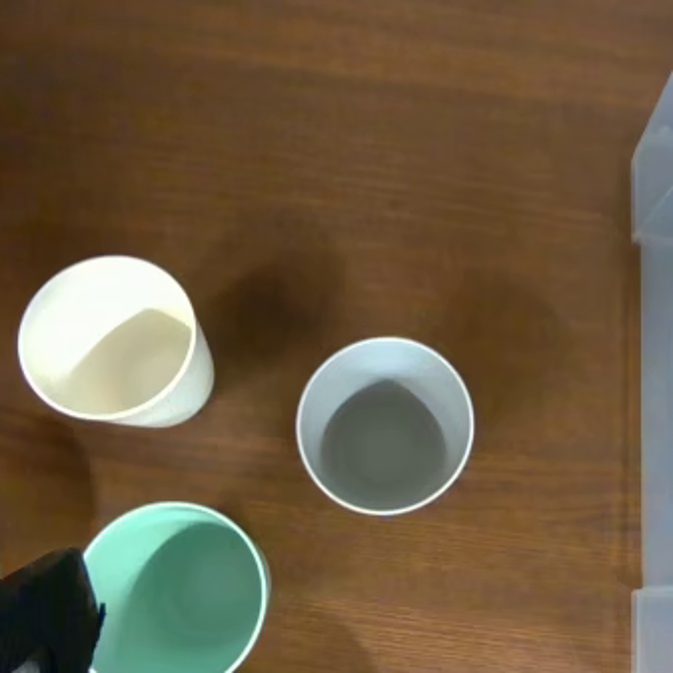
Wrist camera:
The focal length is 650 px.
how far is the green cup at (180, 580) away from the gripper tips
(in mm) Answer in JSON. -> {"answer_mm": 279}
